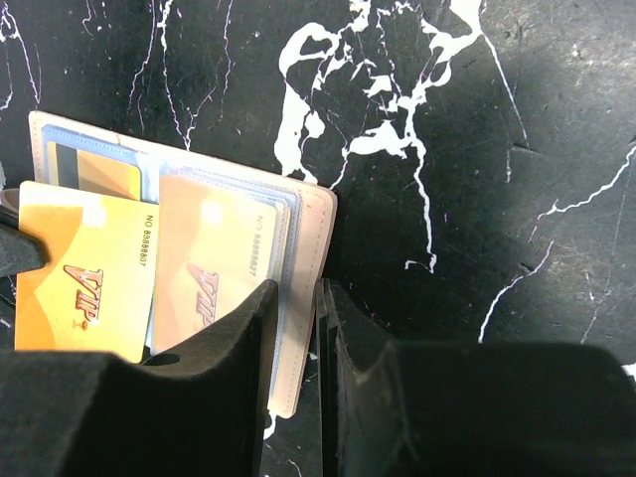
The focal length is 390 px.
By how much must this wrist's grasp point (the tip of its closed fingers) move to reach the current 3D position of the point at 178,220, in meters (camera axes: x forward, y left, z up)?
(0.012, 0.050, 0.026)

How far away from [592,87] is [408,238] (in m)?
0.065

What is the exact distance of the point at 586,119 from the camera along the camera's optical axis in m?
0.103

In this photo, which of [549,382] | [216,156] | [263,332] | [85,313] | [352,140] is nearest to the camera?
[549,382]

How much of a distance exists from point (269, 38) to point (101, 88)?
8.4 cm

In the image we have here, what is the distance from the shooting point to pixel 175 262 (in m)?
0.168

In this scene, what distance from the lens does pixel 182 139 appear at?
0.157 metres

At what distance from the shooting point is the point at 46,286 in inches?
6.51

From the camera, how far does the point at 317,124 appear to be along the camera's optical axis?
0.133 metres

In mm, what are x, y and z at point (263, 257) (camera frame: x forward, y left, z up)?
(150, 21, -6)

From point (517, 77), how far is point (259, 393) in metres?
0.108

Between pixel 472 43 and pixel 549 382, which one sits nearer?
pixel 549 382

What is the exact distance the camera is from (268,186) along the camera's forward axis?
0.145m

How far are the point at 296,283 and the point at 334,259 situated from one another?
17 mm

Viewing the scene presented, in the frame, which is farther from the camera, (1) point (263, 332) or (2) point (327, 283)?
(2) point (327, 283)

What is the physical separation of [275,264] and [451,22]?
0.319 ft

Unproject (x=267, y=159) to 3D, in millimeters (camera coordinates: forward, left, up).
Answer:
(145, 19, 31)

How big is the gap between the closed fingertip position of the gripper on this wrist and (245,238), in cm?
2.7

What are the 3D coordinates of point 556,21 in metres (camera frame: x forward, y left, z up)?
(0.099, -0.061, 0.057)

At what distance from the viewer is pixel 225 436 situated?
0.202 ft

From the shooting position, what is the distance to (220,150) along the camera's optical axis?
0.152 metres

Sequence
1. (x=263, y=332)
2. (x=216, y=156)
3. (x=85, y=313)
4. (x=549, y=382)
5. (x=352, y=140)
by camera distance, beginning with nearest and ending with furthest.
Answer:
(x=549, y=382) → (x=263, y=332) → (x=352, y=140) → (x=216, y=156) → (x=85, y=313)

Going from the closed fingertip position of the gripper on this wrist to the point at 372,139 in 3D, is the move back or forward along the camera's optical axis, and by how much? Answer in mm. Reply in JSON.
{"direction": "back", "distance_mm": 22}

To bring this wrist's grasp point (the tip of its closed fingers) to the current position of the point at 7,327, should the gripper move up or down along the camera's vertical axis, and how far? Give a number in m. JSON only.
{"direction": "down", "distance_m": 0.044}

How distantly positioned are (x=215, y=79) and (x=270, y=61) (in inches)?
0.95

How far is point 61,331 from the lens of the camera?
0.174 meters

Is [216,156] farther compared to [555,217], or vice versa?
[216,156]
